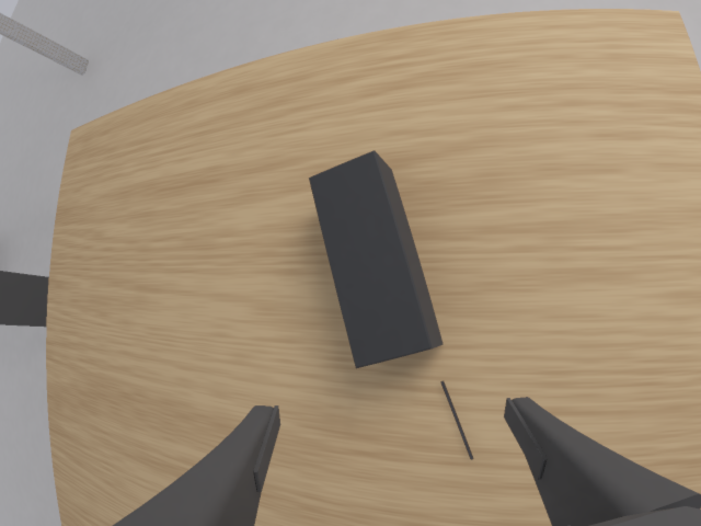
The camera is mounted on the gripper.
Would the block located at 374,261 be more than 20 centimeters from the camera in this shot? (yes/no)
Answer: yes
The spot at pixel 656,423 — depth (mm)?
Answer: Relative to the camera, the spot at pixel 656,423 sits at a depth of 258 millimeters.
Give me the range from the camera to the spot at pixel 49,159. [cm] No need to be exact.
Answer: The camera sees the spot at pixel 49,159 at a depth of 202 centimeters.
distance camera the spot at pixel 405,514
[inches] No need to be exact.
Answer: The spot at pixel 405,514 sits 13 inches from the camera.
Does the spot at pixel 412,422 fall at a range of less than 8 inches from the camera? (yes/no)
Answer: no
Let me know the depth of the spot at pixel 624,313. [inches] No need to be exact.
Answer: The z-distance from the camera to the spot at pixel 624,313 is 11 inches.
